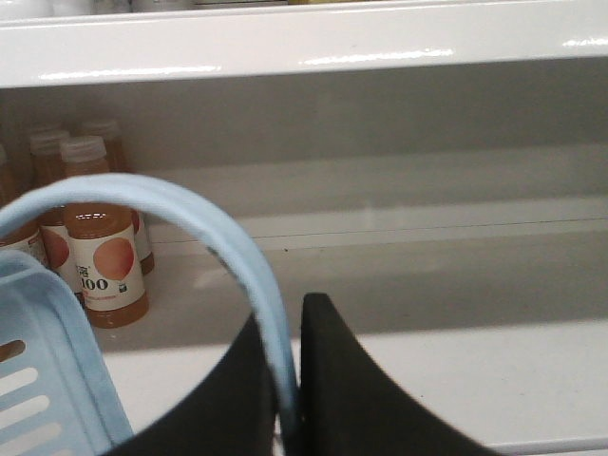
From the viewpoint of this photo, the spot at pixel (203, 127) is 602 millimetres away.
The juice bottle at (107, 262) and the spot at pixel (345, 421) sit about 454 millimetres from each other.
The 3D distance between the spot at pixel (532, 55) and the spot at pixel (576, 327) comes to 347 millimetres.
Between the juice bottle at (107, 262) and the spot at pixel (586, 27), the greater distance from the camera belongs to the juice bottle at (107, 262).
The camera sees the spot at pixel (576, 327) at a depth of 465 millimetres.
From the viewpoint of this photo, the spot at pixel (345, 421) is 67 millimetres away.
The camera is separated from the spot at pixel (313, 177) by 628 millimetres.
